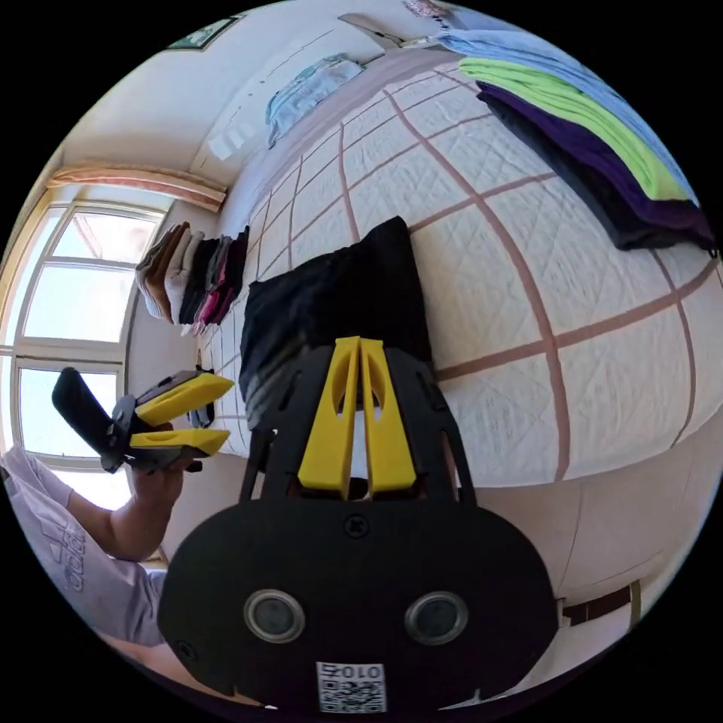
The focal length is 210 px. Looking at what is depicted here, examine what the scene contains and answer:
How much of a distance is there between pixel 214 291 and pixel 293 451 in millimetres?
806

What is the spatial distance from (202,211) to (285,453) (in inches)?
94.58

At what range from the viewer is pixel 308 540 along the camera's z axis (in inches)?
1.63

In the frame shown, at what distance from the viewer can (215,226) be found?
138.4cm

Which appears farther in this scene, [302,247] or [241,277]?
[241,277]

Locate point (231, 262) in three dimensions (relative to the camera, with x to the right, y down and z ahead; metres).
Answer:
(-0.474, -0.396, 0.641)

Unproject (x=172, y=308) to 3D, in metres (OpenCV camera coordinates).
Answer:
(-0.710, -0.231, 0.596)

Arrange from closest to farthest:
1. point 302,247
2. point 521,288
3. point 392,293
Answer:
1. point 521,288
2. point 392,293
3. point 302,247

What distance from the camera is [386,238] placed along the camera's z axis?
0.779 ft

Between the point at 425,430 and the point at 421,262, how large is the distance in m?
0.229

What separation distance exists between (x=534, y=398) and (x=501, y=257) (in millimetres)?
145

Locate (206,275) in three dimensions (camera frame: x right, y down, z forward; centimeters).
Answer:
(-52.9, -32.5, 57.7)

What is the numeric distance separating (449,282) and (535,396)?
0.148 m

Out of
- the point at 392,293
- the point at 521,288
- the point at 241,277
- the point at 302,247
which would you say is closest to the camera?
the point at 521,288

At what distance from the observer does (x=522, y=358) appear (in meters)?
0.164

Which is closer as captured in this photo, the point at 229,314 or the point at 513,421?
the point at 513,421

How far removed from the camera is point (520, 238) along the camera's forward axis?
15.7 cm

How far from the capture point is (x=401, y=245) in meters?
0.232

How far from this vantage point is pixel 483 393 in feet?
0.614

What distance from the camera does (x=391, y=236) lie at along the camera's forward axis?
23.5 centimetres

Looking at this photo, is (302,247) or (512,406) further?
(302,247)

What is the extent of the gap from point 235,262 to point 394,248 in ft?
2.304

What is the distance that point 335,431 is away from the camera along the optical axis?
73 mm
